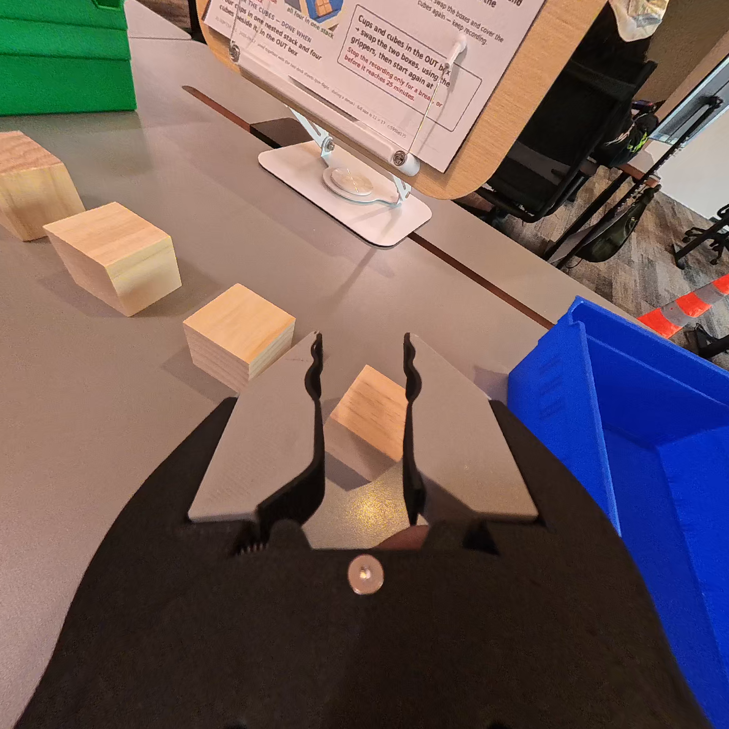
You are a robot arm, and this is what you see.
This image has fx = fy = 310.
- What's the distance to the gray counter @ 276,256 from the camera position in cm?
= 32.2
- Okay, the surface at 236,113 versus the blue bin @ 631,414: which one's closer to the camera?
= blue bin @ 631,414
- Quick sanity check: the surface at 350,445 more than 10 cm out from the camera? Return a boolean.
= True
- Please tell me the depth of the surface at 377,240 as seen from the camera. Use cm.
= 39.0
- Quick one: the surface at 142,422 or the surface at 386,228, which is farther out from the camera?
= surface at 386,228
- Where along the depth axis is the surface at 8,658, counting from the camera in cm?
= 13.3
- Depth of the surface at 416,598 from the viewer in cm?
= 4.7
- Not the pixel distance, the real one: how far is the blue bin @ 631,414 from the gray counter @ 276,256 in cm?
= 40.3
